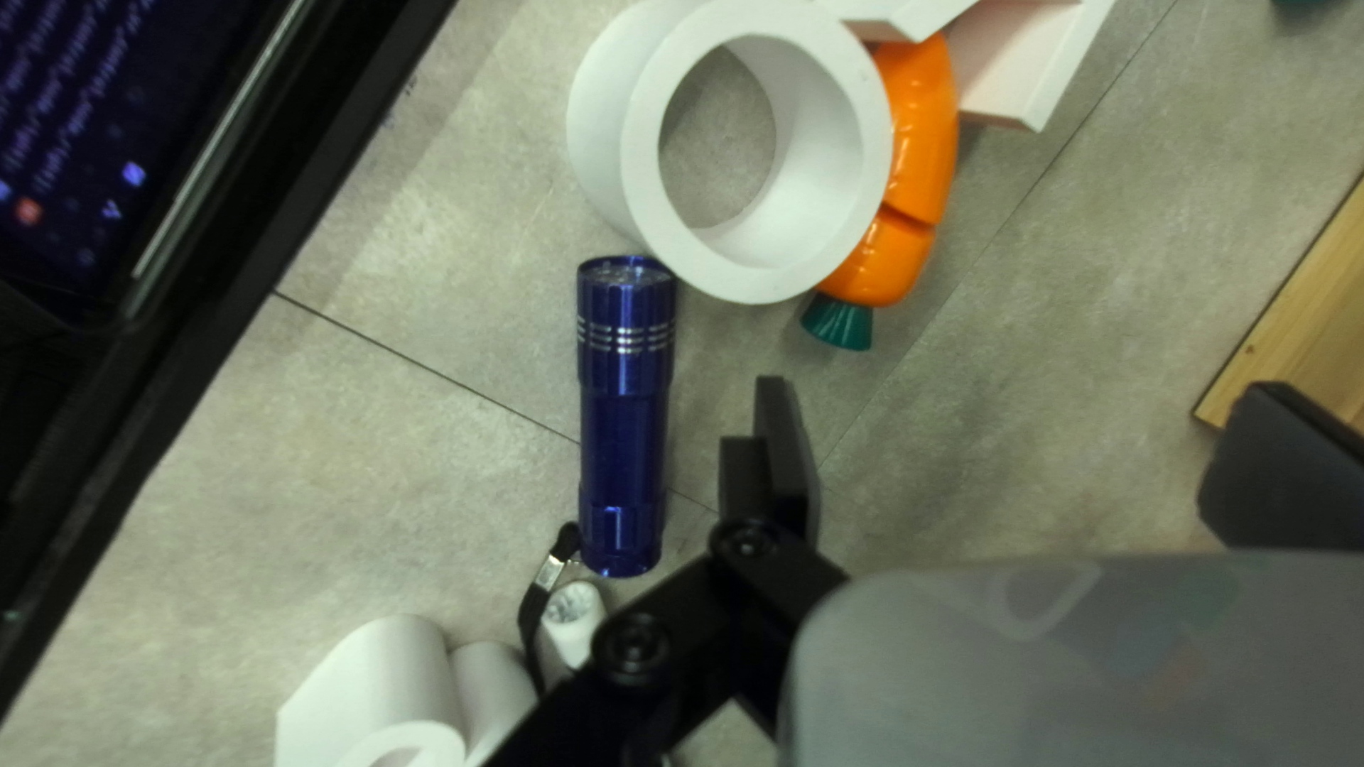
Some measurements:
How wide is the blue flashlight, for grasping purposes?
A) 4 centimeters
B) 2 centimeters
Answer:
B)
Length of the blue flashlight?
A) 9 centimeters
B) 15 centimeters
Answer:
A)
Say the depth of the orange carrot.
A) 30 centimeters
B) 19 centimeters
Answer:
B)
